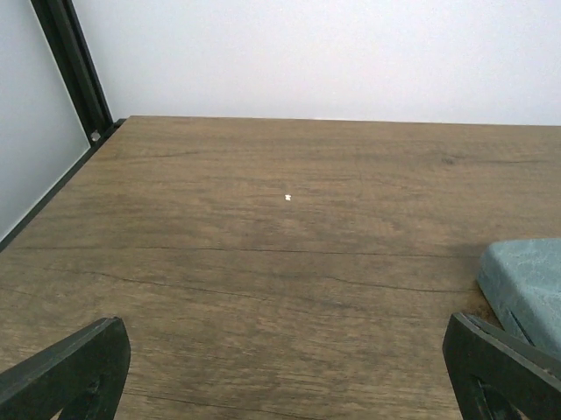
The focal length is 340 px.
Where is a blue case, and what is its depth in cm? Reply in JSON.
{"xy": [519, 277], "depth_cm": 19.5}
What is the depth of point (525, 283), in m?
0.191
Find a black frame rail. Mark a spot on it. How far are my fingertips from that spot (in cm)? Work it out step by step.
Where the fingertips would meet: at (286, 337), depth ≈ 9.5 cm
Black frame rail: at (57, 17), depth ≈ 37.1 cm
Ahead = object depth − fingertip depth = 37.1 − 9.5 = 27.6 cm
Right of the fingertips ≈ -24.8 cm
Down from the fingertips ≈ -24.9 cm
Total distance = √(ahead² + right² + down²) = √(27.6² + (-24.8)² + (-24.9)²) = 44.7 cm
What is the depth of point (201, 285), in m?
0.235
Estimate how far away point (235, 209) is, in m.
0.297
